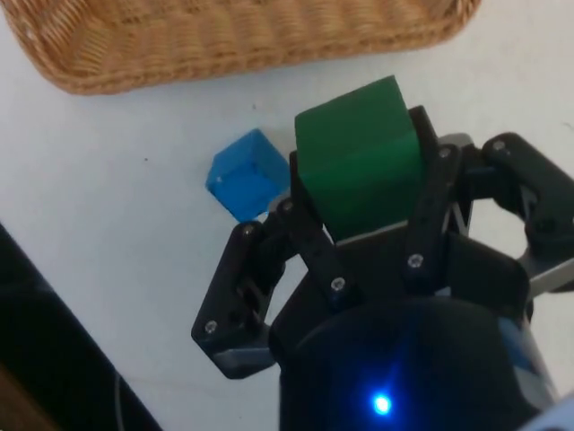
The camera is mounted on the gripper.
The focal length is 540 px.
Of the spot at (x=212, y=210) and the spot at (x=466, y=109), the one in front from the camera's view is the spot at (x=466, y=109).
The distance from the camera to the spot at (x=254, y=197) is 45.1 cm.
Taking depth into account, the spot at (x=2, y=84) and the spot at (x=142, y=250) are 19.9 cm apart.
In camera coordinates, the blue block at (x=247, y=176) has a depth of 43.9 cm.
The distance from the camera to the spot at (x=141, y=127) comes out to 47.3 cm.
